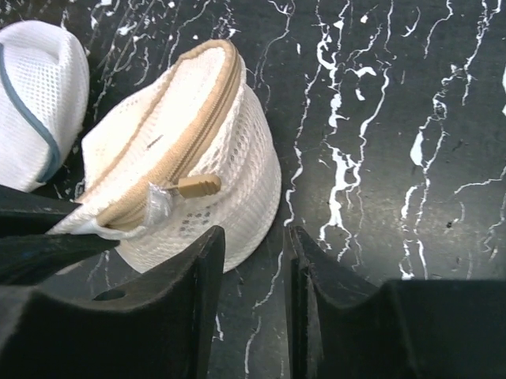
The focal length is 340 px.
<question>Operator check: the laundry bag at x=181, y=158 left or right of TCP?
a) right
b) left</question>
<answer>b) left</answer>
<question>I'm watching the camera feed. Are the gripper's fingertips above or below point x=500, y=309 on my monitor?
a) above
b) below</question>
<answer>a) above</answer>
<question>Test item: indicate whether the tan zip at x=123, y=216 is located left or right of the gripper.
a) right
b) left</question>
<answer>b) left</answer>
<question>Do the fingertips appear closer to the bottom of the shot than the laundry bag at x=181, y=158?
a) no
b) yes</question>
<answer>b) yes</answer>
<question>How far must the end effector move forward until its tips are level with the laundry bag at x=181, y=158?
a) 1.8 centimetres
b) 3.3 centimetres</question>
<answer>a) 1.8 centimetres</answer>
